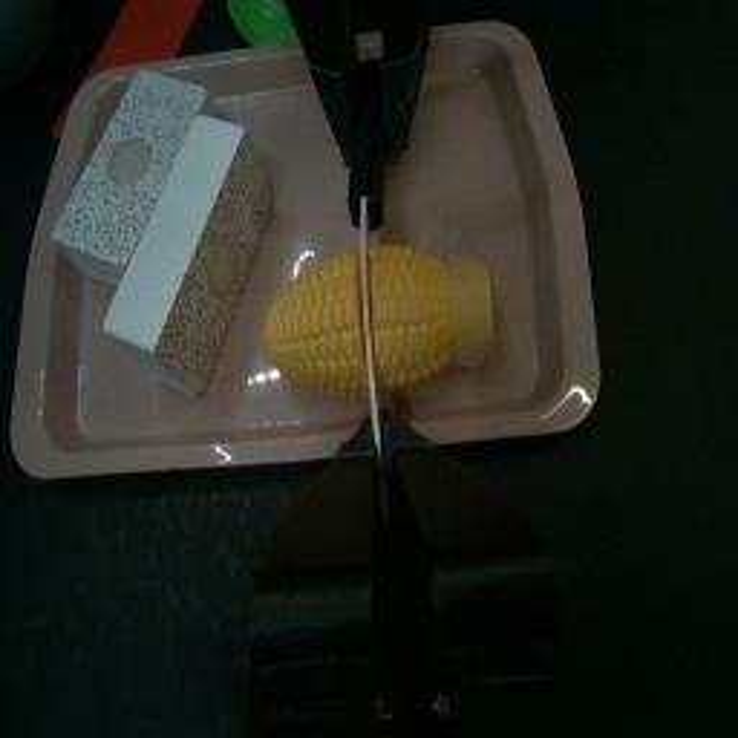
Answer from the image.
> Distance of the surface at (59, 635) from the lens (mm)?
Approx. 168mm.
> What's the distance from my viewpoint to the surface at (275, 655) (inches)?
Approx. 2.7in.
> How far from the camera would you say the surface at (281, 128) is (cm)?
Approx. 22.3cm.
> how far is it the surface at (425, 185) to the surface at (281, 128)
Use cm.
Approx. 7.5cm.
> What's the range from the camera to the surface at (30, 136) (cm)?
Approx. 23.6cm.
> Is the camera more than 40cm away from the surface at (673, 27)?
No.
